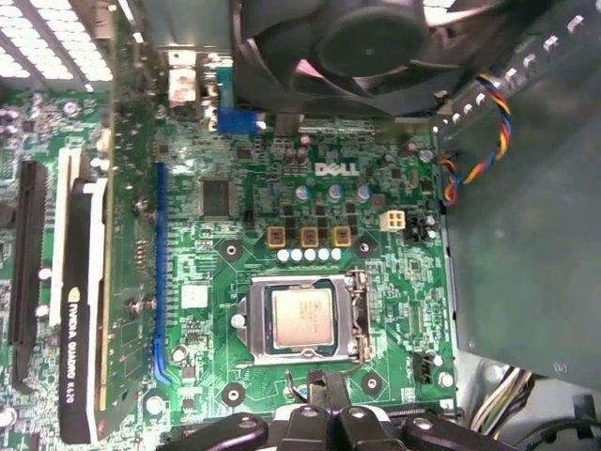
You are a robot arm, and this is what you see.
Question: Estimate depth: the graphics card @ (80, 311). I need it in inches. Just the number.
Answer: 4.8

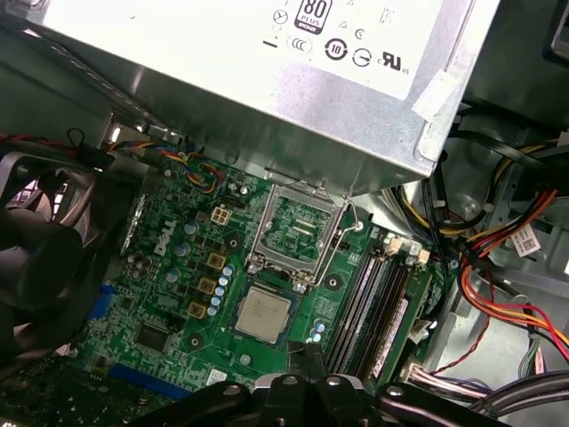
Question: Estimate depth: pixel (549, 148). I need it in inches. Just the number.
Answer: 9.4

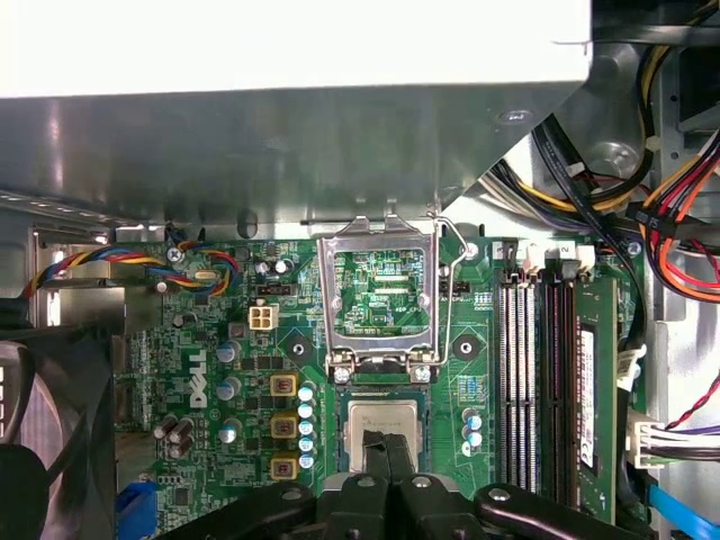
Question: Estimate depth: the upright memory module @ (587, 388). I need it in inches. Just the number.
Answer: 7.0

